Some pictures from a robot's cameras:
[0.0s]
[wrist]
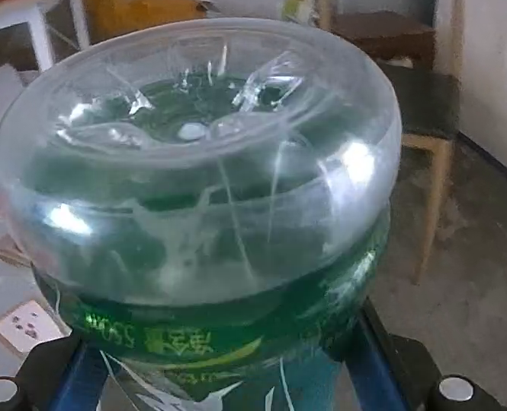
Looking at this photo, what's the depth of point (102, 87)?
3.4 inches.
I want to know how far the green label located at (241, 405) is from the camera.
3.6 inches.
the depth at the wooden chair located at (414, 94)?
38.6 inches.
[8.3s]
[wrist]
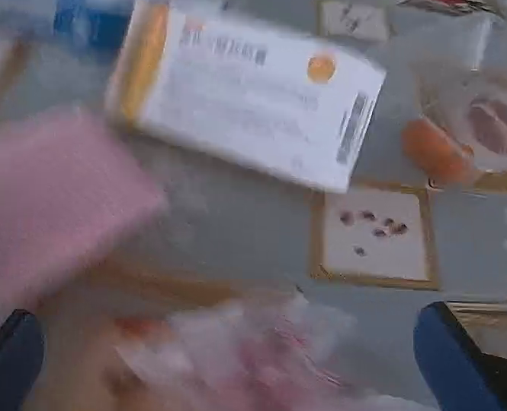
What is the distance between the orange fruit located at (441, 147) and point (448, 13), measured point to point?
8.8 inches.
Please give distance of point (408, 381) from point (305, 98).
5.8 inches.
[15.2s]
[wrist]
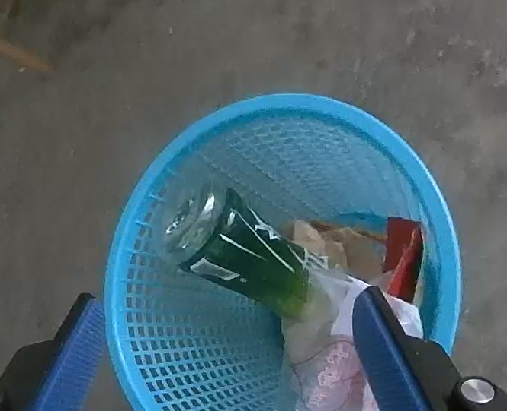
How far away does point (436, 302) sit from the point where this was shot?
8.0 inches.
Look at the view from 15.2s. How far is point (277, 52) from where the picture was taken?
22.2 inches.
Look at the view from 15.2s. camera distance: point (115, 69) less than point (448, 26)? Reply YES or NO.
NO.
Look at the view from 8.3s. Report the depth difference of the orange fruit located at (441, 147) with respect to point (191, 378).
2.4 inches.
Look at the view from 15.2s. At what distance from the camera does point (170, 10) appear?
27.3 inches.
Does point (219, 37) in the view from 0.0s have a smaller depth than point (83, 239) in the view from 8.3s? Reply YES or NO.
YES.
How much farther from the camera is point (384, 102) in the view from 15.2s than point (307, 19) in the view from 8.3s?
4.3 inches.
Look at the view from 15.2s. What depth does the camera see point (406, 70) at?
18.4 inches.
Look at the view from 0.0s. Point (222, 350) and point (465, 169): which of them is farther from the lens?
Point (465, 169).
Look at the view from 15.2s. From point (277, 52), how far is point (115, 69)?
12.1 inches.
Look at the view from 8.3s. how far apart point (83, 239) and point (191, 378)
3.1 inches.
